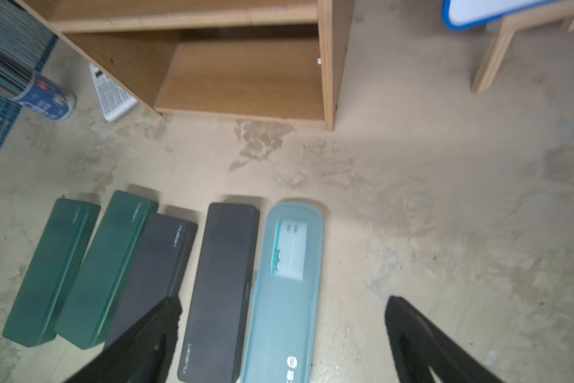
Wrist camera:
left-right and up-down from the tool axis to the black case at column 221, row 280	left: 8 centimeters, down: 13 centimeters
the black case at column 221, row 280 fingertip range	20 centimeters
